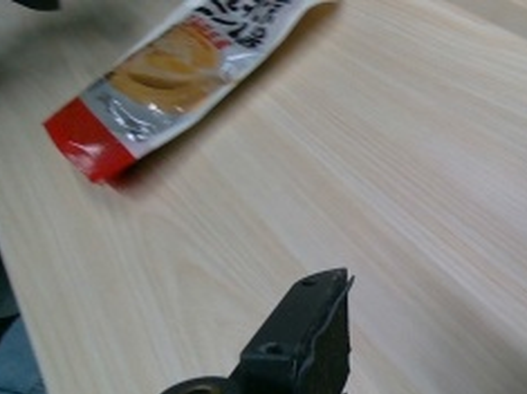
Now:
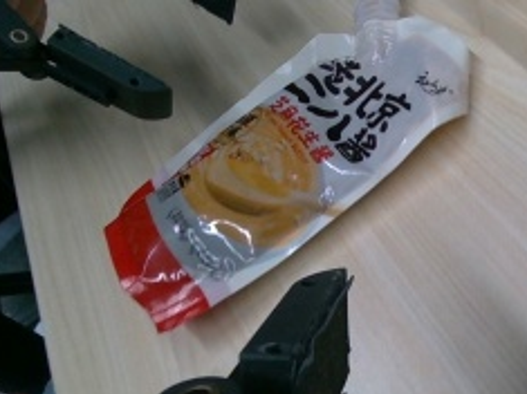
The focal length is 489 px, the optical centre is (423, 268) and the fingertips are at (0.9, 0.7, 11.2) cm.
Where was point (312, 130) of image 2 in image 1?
[216, 31]
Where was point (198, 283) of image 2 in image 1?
[124, 143]
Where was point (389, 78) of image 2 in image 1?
out of view
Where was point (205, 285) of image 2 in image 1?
[130, 145]
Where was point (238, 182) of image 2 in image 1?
[155, 69]
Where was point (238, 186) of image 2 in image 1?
[155, 71]
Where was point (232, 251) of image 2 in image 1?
[153, 117]
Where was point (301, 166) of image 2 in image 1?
[206, 53]
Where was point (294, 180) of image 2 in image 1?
[201, 62]
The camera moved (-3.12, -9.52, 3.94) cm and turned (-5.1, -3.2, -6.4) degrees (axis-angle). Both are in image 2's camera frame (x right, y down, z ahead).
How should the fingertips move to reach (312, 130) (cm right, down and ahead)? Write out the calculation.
In image 1: (216, 31)
Lens distortion: small
Without the rotation = (216, 31) rotated by (5.1, 3.2, 6.4) degrees = (269, -41)
Shift in y = -41 - 130 = -171 px
Pixels from centre = -41 - 268 = -309 px
Depth = (focal length * move down - pixels from centre * move ahead) / shift = (489 * (-9.52) - (-309) * 3.94) / (-171) = (-4655.28 - (-1217.46)) / (-171) = -3437.82 / (-171) = 20.1 cm
Right of the camera = (x - centre x) * depth / focal length = (312 - 423) * 20.1 / 489 = -4.6 cm
Down from the camera = (y - centre y) * depth / focal length = (130 - 268) * 20.1 / 489 = -5.7 cm
From the fingertips = (right, down, depth) - fingertips = (-4.6, -5.7, 20.1) - (0.9, 0.7, 11.2) = (-5.5, -6.4, 8.9) cm
Between the fingers? no
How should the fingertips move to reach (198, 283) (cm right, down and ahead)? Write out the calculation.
In image 1: (124, 143)
Lens distortion: small
Without the rotation = (124, 143) rotated by (5.1, 3.2, 6.4) degrees = (170, 69)
Shift in y = 69 - 283 = -214 px
Pixels from centre = 69 - 268 = -199 px
Depth = (focal length * move down - pixels from centre * move ahead) / shift = (489 * (-9.52) - (-199) * 3.94) / (-214) = (-4655.28 - (-784.06)) / (-214) = -3871.22 / (-214) = 18.1 cm
Right of the camera = (x - centre x) * depth / focal length = (198 - 423) * 18.1 / 489 = -8.3 cm
Down from the camera = (y - centre y) * depth / focal length = (283 - 268) * 18.1 / 489 = 0.6 cm
From the fingertips = (right, down, depth) - fingertips = (-8.3, 0.6, 18.1) - (0.9, 0.7, 11.2) = (-9.2, -0.1, 6.9) cm
Between the fingers? no
